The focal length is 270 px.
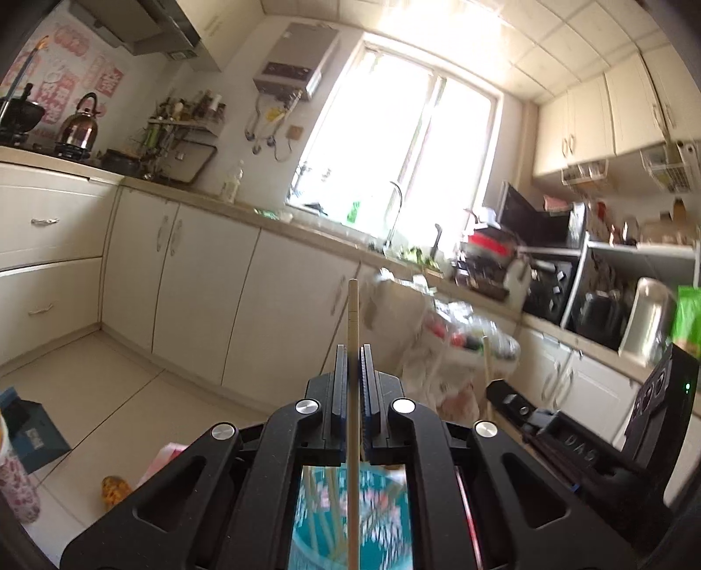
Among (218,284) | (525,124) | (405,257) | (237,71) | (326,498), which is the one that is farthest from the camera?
(525,124)

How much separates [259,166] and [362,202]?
62.5cm

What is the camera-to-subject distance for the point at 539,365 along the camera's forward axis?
2.632ft

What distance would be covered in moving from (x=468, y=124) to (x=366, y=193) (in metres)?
0.933

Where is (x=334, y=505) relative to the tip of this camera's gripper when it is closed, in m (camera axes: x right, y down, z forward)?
(-0.014, 0.176, 0.064)

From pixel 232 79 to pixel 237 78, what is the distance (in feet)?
0.108

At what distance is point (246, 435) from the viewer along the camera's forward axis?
0.070 metres

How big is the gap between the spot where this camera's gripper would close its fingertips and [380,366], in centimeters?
89.2

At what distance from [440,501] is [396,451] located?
0.025 meters

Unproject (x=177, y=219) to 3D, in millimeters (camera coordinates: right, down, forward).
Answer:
(-661, -255, 870)

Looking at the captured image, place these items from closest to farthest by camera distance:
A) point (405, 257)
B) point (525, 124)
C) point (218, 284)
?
point (218, 284) → point (405, 257) → point (525, 124)

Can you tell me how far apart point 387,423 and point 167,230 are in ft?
3.637

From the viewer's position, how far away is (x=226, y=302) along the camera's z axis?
933mm

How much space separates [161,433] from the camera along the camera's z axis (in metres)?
0.658

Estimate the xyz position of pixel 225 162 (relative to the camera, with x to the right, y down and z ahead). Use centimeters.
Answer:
(-71.0, -71.0, 132.8)

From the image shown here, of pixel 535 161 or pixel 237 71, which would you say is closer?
pixel 237 71

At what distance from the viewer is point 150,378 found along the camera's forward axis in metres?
0.876

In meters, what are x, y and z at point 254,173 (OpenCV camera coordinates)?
(-0.528, -0.625, 1.362)

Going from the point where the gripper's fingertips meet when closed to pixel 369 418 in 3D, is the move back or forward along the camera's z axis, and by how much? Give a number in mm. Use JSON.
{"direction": "back", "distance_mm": 53}

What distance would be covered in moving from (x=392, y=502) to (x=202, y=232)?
99.2 centimetres

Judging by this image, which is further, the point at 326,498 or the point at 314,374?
the point at 314,374

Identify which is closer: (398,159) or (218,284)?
(218,284)

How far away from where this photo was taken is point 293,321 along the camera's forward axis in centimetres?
95.4

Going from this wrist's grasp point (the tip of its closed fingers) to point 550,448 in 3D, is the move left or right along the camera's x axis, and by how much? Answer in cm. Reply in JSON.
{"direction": "right", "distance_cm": 10.1}

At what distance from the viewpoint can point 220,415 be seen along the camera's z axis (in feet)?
2.971

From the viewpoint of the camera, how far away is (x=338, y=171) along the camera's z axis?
1.488 m

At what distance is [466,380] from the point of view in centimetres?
73.5
